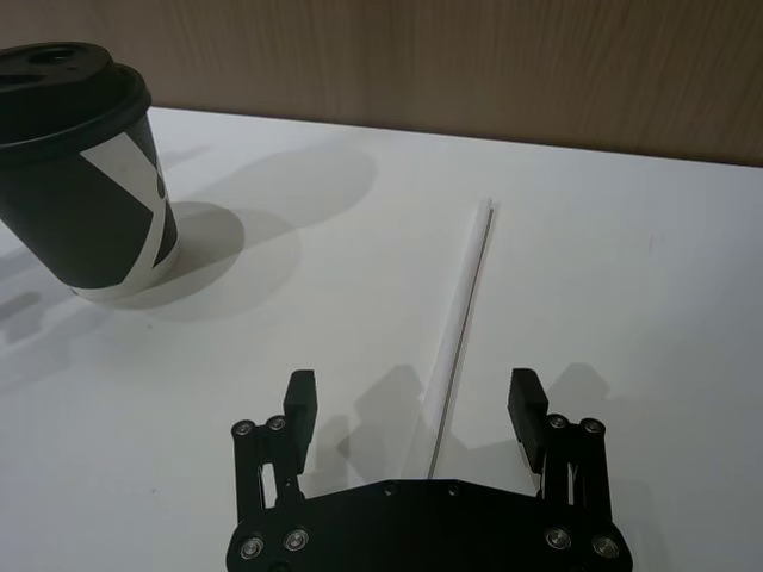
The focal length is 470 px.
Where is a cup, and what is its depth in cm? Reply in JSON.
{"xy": [84, 196], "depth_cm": 19.8}
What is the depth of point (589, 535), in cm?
10.1
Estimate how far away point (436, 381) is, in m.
0.211
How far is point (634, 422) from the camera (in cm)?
19.5
